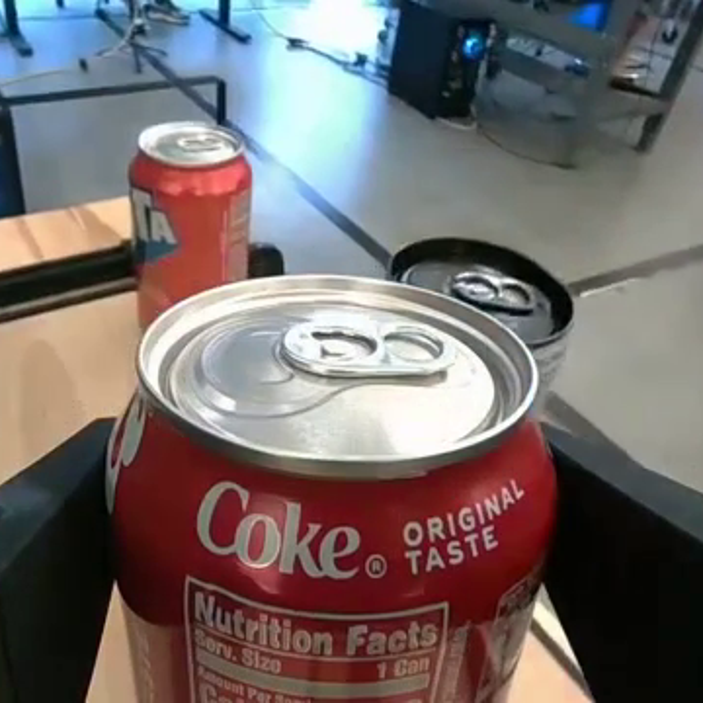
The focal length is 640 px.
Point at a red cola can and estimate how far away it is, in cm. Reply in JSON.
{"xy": [332, 481], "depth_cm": 7.0}
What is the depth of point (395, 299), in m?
0.10
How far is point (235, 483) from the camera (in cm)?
7.2
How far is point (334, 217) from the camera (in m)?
2.40
